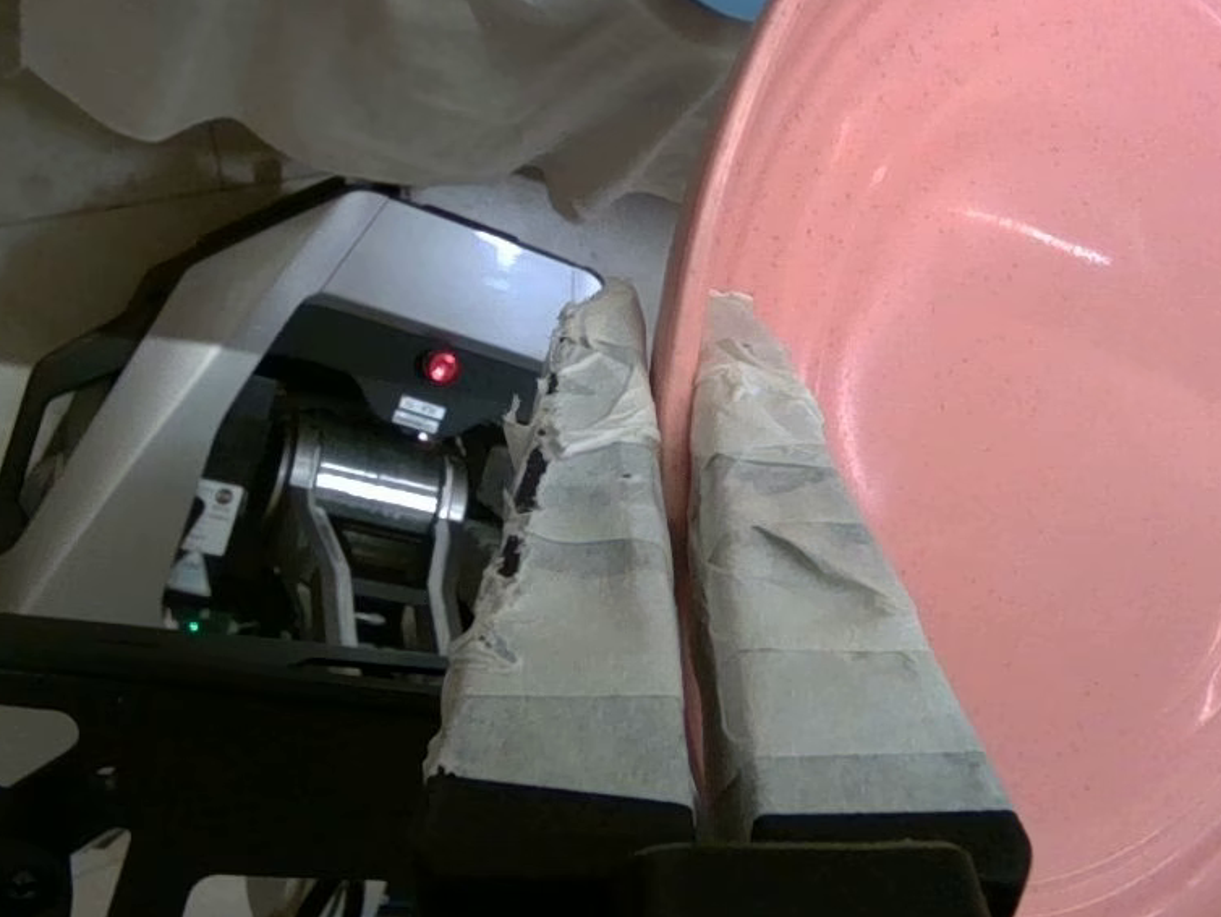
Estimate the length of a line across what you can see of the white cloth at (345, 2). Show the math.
True size: about 40.5 cm
Edge pixels: (21, 2), (690, 2)
Apparent size = 690 - 21 = 669 px
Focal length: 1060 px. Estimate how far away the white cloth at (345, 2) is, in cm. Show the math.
Depth = focal length * true size / apparent size = 1060 * 40.5 / 669 = 64.2 cm
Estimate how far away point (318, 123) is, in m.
0.73
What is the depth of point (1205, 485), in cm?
18.2
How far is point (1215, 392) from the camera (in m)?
0.18
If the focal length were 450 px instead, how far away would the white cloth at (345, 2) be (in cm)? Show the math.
Depth = focal length * true size / apparent size = 450 * 40.5 / 669 = 27.2 cm
